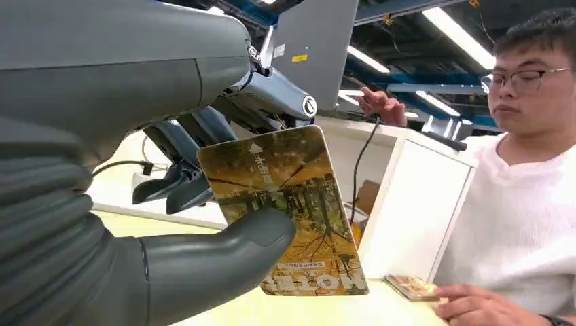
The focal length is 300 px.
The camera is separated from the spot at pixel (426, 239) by 20.4 inches.
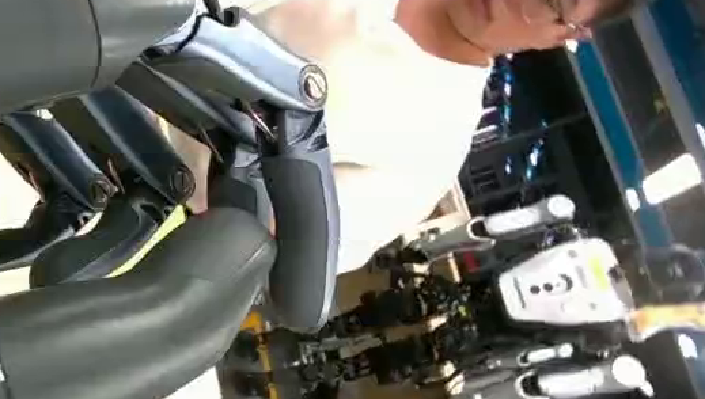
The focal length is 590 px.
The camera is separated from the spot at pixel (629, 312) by 73.9 inches.
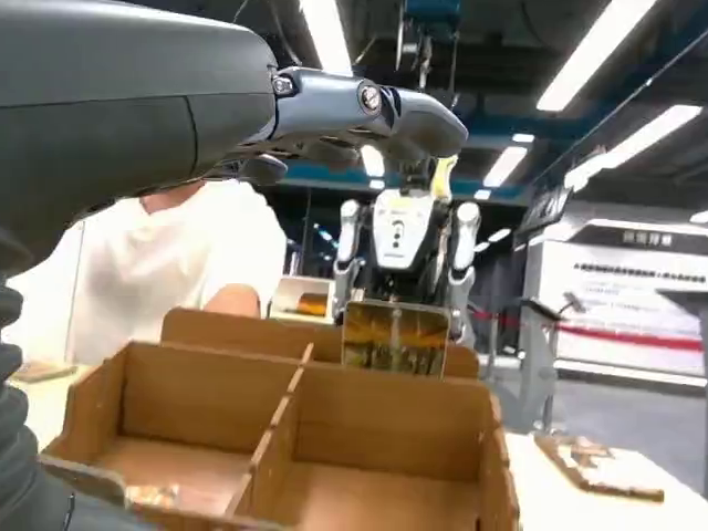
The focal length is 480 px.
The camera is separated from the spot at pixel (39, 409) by 19.2 inches.
